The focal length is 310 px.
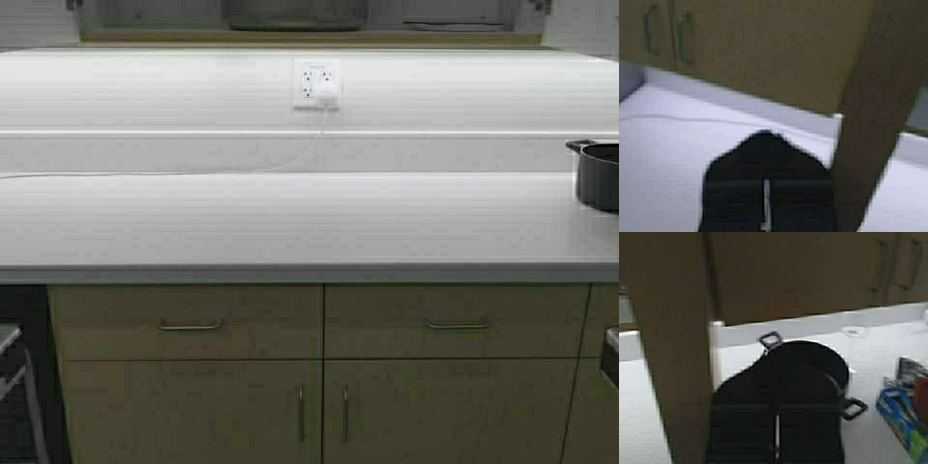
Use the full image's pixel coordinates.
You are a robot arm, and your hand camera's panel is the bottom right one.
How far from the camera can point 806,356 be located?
84.7 cm

